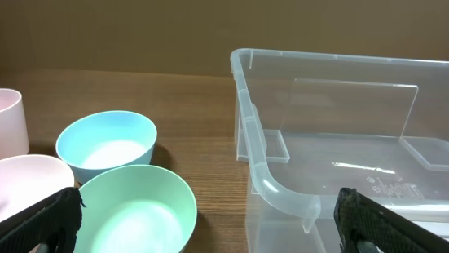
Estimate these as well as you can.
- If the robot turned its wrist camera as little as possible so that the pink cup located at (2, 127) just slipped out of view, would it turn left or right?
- right
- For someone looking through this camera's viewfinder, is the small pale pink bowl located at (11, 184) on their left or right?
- left
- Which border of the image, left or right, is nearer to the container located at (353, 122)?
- right
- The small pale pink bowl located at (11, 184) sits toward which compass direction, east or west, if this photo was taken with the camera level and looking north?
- west
